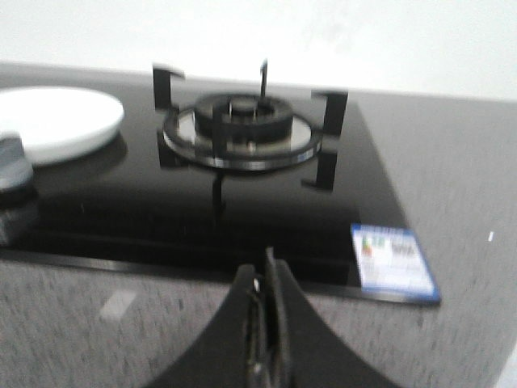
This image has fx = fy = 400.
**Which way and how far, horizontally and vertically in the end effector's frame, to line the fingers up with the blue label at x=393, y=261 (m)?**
In the gripper's own frame, pointing the fingers straight at the blue label at x=393, y=261 calls for a shift of 0.086 m to the right and 0.068 m down.

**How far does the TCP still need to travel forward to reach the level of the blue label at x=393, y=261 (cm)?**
For the fingertips to be even with the blue label at x=393, y=261, the arm must advance 13.0 cm.

